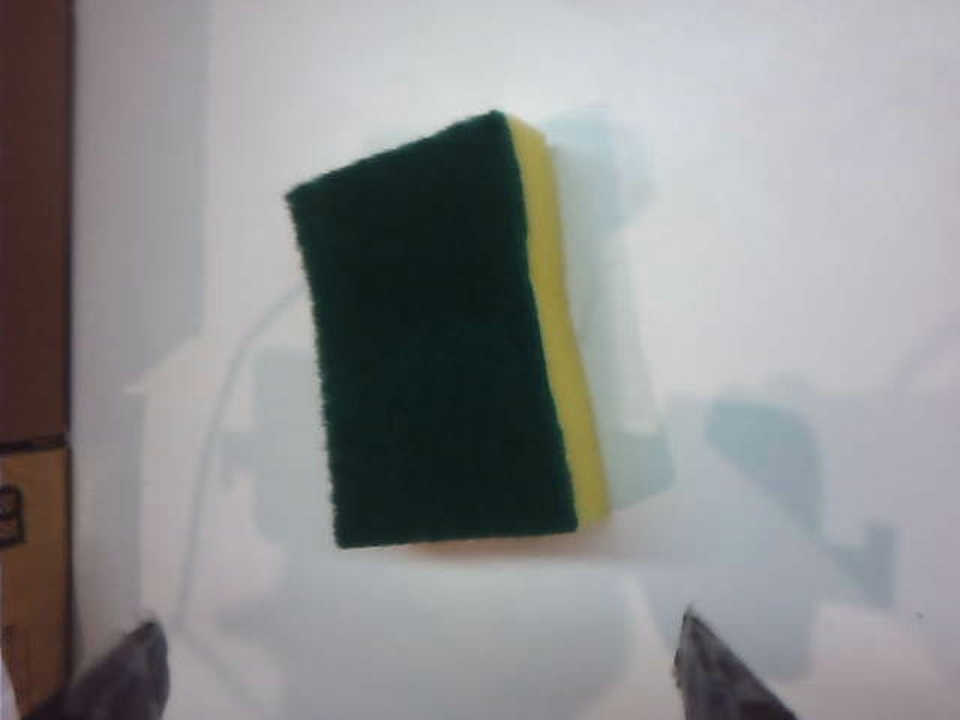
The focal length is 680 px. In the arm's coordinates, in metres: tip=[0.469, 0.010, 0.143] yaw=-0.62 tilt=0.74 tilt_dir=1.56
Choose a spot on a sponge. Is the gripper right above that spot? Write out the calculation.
Sponge: pixel (461, 435)
Spot straight below the gripper: (631, 511)
Error right in the picture ~ -0.037 m
Error up in the picture ~ 0.020 m
Picture right, in the arm's axes = (cos(yaw), sin(yaw)) = (cos(-0.62), sin(-0.62)) = (0.814, -0.581)
Picture up, in the arm's axes = (-sin(yaw), cos(yaw)) = (0.581, 0.814)
Move = error right * picture right + error up * picture up = -0.037 * (0.814, -0.581) + 0.020 * (0.581, 0.814) = (-0.018, 0.038) m
Goal = tip + move = (0.469, 0.010) + (-0.018, 0.038) = (0.451, 0.048) m
Length of the move = sqrt((-0.018)**2 + 0.038**2) = 0.042 m
Lined up (within 0.02 m)? 0.042 >= 0.02, so no
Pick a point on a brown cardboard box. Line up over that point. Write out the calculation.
Brown cardboard box: pixel (35, 554)
Spot straight below the gripper: (631, 511)
Error right in the picture ~ -0.232 m
Error up in the picture ~ -0.037 m
Picture right, in the arm's axes = (cos(yaw), sin(yaw)) = (cos(-0.62), sin(-0.62)) = (0.814, -0.581)
Picture up, in the arm's axes = (-sin(yaw), cos(yaw)) = (0.581, 0.814)
Move = error right * picture right + error up * picture up = -0.232 * (0.814, -0.581) + (-0.037) * (0.581, 0.814) = (-0.210, 0.105) m
Goal = tip + move = (0.469, 0.010) + (-0.210, 0.105) = (0.259, 0.115) m
Length of the move = sqrt((-0.210)**2 + 0.105**2) = 0.235 m
Lined up before moving (within 0.02 m)? 0.235 >= 0.02, so no
